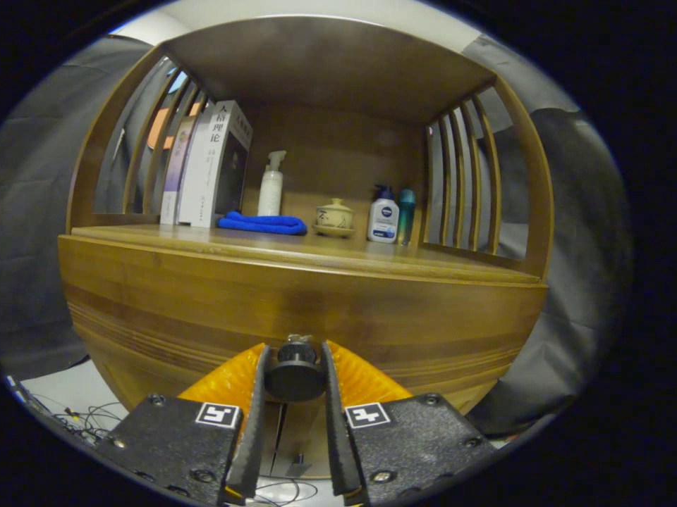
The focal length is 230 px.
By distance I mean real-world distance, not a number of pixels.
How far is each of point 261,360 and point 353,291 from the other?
7.4 centimetres

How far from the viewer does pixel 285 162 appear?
0.460 metres

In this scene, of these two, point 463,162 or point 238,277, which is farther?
point 463,162

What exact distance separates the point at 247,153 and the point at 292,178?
0.123 metres

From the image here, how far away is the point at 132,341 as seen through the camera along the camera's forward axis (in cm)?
12.2

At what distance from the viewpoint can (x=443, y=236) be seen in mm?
420

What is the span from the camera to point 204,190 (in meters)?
0.297

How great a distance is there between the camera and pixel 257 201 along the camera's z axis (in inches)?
18.23

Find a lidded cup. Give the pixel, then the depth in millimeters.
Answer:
(334, 215), 414 millimeters

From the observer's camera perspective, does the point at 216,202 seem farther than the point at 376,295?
Yes

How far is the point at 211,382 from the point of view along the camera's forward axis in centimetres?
7.8

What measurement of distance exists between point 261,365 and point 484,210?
382mm

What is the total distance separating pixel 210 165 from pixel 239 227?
0.418 feet

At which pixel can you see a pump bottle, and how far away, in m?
(270, 184), 0.419 m

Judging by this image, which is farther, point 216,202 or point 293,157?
point 293,157

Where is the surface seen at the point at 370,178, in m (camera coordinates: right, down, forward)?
(0.078, -0.195, 0.490)

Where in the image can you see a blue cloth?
[261, 224]

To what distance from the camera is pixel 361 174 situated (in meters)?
0.487

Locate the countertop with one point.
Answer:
[295,246]

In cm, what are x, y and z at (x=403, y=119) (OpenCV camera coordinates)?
(18.2, -38.6, 46.1)

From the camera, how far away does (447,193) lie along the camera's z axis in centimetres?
40.6
